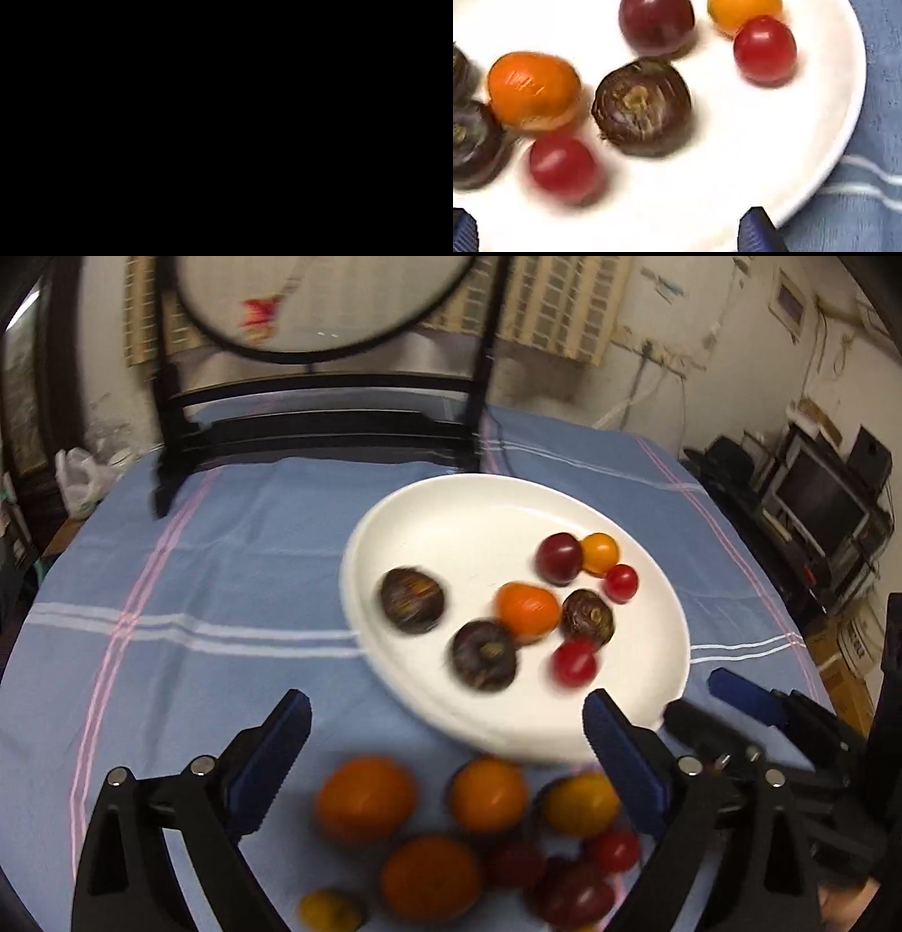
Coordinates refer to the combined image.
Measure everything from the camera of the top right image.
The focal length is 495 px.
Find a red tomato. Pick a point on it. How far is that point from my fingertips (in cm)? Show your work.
Where the fingertips would meet: at (613, 226), depth ≈ 12.9 cm
Red tomato: at (564, 166), depth ≈ 18.0 cm
Forward = object depth − fingertip depth = 18.0 − 12.9 = 5.1 cm
Right of the fingertips ≈ -1.8 cm
Down from the fingertips ≈ -0.8 cm
Distance = √(forward² + right² + down²) = √(5.1² + (-1.8)² + (-0.8)²) = 5.5 cm
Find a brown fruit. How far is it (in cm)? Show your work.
Position in the image: (643, 108)
Opposite edges: (624, 66), (663, 155)
Apparent size = √((663 − 624)² + (155 − 66)²) = 97 px
Physical size ≈ 4.1 cm
Distance from the camera = focal length × physical size / apparent size = 495 × 4.1 / 97 = 20.9 cm
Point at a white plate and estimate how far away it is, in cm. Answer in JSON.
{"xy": [815, 138], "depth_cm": 17.7}
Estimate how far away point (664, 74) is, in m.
0.206
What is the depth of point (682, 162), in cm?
20.4
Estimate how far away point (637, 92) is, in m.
0.204
